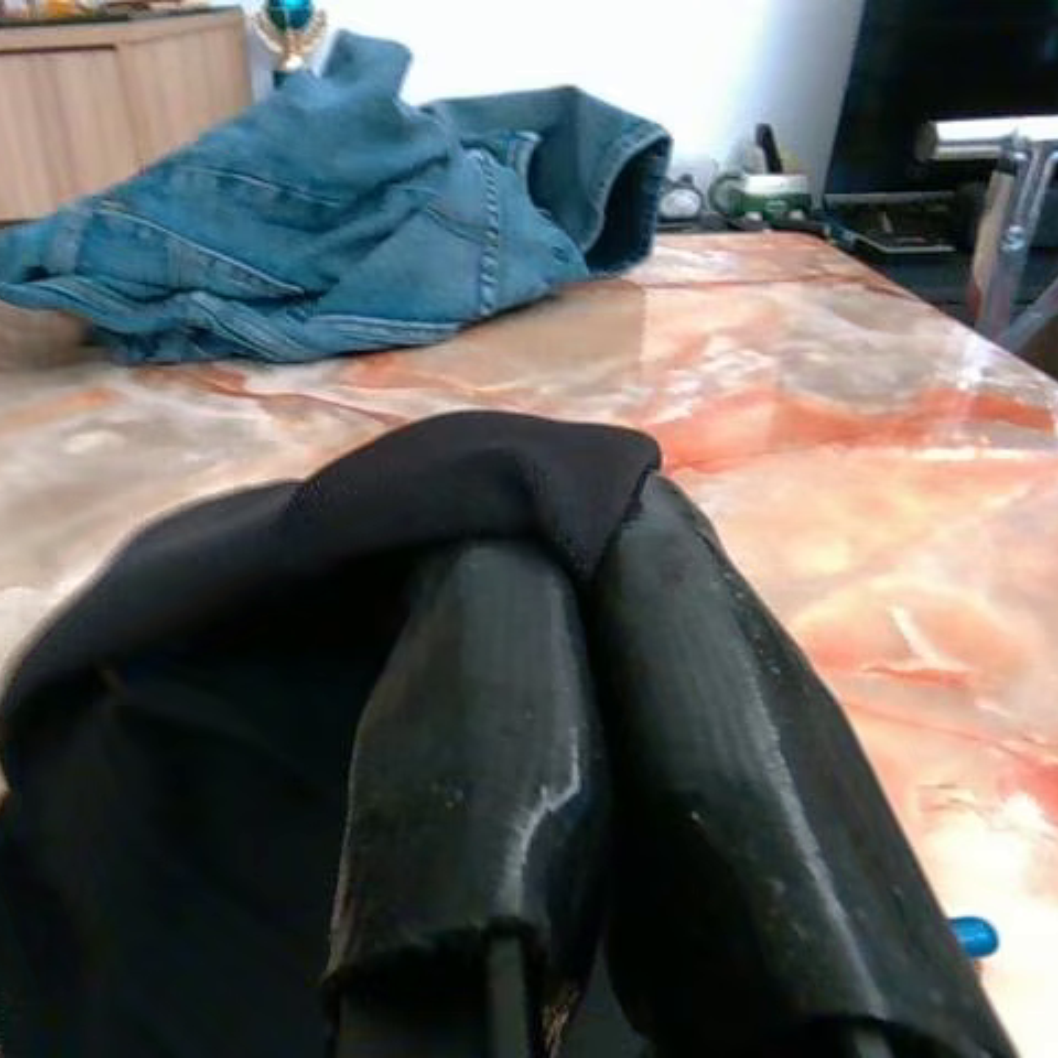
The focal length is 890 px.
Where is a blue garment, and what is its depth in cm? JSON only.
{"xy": [338, 221], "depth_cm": 48.8}
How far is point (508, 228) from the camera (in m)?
0.52
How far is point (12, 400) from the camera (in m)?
0.44
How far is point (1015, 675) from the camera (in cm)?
25.2
